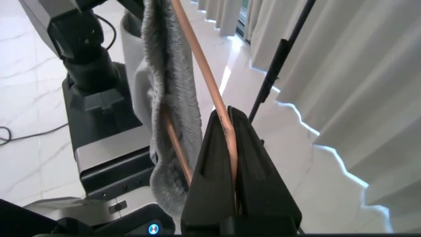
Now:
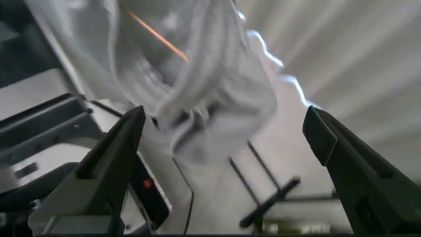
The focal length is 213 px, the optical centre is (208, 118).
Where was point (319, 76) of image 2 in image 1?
[360, 146]
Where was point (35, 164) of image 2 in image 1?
[124, 202]
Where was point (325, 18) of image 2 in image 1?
[360, 93]
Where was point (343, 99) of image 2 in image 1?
[391, 172]
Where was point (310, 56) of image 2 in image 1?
[348, 127]
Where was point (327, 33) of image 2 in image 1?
[364, 106]
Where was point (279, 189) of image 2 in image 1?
out of view
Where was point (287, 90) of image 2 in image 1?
[326, 160]
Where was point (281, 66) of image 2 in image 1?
[318, 135]
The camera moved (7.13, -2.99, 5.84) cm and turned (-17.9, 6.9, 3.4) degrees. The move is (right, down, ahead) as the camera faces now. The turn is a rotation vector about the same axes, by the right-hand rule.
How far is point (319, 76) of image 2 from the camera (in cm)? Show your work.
Same point in image 1: (360, 146)
Lens distortion: small
Without the rotation = (360, 146) rotated by (17.9, -6.9, -3.4) degrees = (325, 71)
Disparity in x = 325 - 319 = 6 px, too small to triangulate
Depth by eye: about 118.9 cm
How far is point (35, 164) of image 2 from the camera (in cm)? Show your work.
Same point in image 1: (124, 202)
Lens distortion: small
Without the rotation = (124, 202) rotated by (17.9, -6.9, -3.4) degrees = (103, 139)
Disparity in x = 103 - 35 = 68 px
Pixels from centre = 103 - 208 = -105 px
Depth = (focal length * move right - pixels from centre * move ahead) / disparity = (213 * 7.13 - (-105) * 5.84) / 68 = (1518.69 - (-613.2)) / 68 = 2131.89 / 68 = 31.4 cm
